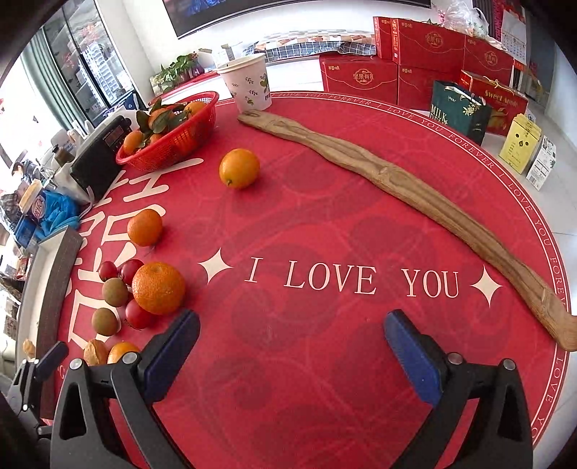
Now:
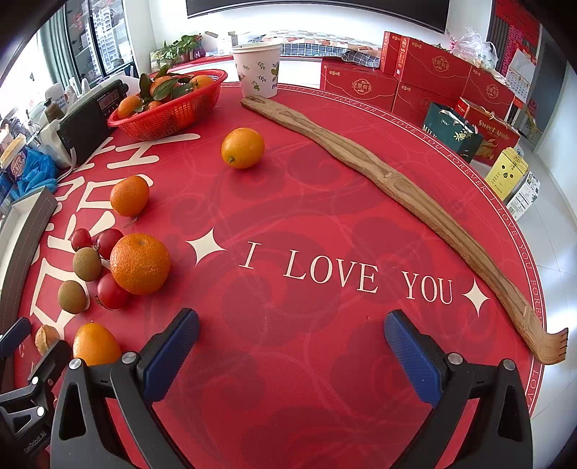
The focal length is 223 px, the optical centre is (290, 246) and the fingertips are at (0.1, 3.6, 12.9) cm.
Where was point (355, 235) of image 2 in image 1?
[352, 237]
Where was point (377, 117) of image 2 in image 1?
[372, 109]
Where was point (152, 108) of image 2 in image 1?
[153, 141]
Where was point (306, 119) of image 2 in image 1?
[299, 126]
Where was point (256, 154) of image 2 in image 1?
[252, 172]
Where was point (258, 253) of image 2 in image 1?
[261, 267]
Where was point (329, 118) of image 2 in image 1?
[323, 120]
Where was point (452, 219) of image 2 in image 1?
[454, 206]
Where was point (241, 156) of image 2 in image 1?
[237, 177]
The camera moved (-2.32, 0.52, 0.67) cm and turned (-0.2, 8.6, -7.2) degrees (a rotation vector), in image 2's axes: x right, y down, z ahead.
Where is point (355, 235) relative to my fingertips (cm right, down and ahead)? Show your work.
Same point in image 1: (352, 237)
Lens distortion: small
Corrected for the turn = (352, 237) rotated by (0.2, -8.6, 7.2) degrees = (318, 242)
Shift in x = 318 - 355 = -37 px
Pixels from centre = 318 - 290 = 28 px
Depth = (focal length * move right - pixels from centre * move ahead) / shift = (223 * (-2.32) - 28 * 0.67) / (-37) = (-517.36 - 18.76) / (-37) = -536.12 / (-37) = 14.5 cm
Right of the camera = (x - centre x) * depth / focal length = (355 - 290) * 14.5 / 223 = 4.2 cm
Down from the camera = (y - centre y) * depth / focal length = (235 - 246) * 14.5 / 223 = -0.7 cm
Offset = (right, down, depth) - fingertips = (4.2, -0.7, 14.5) - (0.1, 3.6, 12.9) = (4.1, -4.3, 1.6) cm
If I closed now, would that point be between the fingertips? no
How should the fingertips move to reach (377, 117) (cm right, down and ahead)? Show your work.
Same point in image 1: (372, 109)
Lens distortion: too large to triangulate
Depth ≈ 24.1 cm
Right of the camera ≈ 11.3 cm
Down from the camera ≈ -17.0 cm
Offset = (right, down, depth) - fingertips = (11.3, -17.0, 24.1) - (0.1, 3.6, 12.9) = (11.2, -20.6, 11.2) cm
If I closed now, would that point be between the fingertips? no
